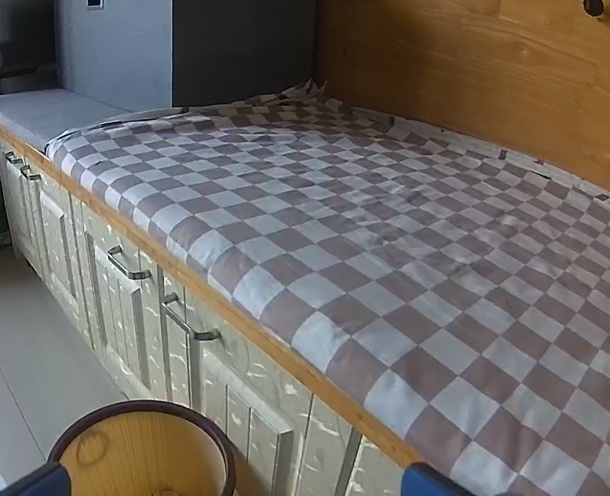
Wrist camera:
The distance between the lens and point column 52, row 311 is 49.6 in.
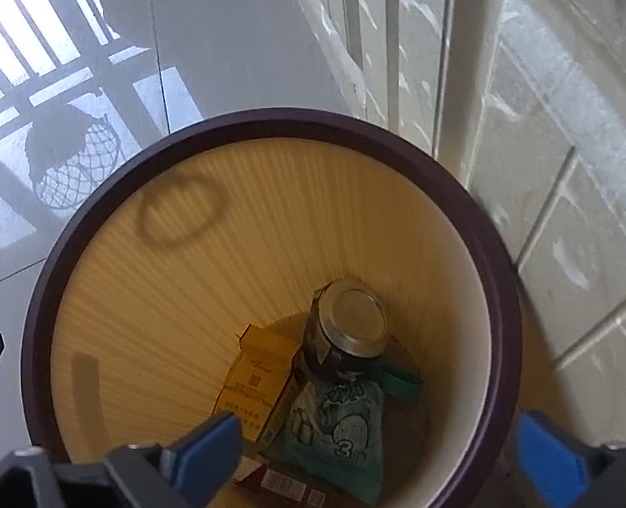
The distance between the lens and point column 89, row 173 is 24.8 in.
